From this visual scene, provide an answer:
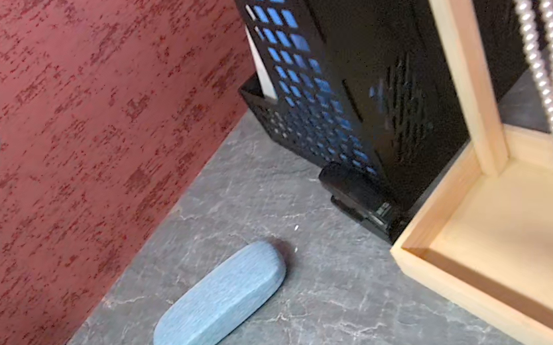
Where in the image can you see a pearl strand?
[531, 8]

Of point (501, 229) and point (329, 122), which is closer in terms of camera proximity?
point (501, 229)

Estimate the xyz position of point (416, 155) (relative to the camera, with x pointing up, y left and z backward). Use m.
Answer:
(0.014, -0.133, -0.417)

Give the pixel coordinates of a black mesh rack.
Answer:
(333,44)

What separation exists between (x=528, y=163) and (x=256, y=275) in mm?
275

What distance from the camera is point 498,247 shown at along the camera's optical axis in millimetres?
362

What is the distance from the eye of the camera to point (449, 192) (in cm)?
39.2

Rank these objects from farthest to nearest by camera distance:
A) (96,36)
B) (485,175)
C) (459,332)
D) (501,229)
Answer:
(96,36), (485,175), (501,229), (459,332)

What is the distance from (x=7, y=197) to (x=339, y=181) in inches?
16.99

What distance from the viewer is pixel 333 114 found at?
39.6 cm

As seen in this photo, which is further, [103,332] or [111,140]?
[111,140]

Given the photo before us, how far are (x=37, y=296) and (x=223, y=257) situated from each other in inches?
11.53

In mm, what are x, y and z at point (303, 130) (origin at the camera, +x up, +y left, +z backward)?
(42, -31, -496)

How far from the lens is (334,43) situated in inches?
12.67

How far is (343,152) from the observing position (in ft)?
1.45

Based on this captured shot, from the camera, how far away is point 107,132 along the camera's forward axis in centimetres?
65.9

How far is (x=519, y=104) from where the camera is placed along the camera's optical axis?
1.471 ft

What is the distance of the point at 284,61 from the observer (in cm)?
39.6

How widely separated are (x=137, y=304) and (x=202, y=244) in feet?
0.36
